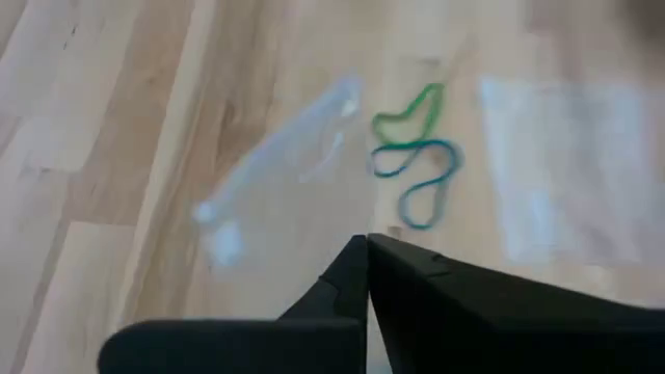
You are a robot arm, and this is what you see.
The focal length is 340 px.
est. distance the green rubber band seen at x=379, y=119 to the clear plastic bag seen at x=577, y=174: 17 cm.
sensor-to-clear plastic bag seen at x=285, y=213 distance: 25 cm.
